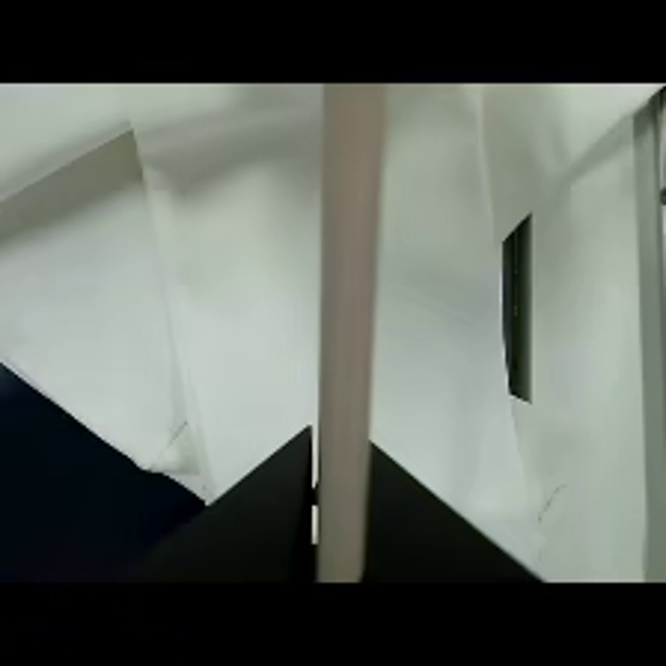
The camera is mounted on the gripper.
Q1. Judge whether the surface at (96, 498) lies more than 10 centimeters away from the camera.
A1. Yes.

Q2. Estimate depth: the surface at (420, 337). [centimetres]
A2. About 34.1 centimeters.

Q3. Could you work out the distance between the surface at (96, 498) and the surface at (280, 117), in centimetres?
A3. Straight line: 20.0 centimeters.

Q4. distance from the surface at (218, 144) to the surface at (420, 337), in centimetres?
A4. I get 13.5 centimeters.

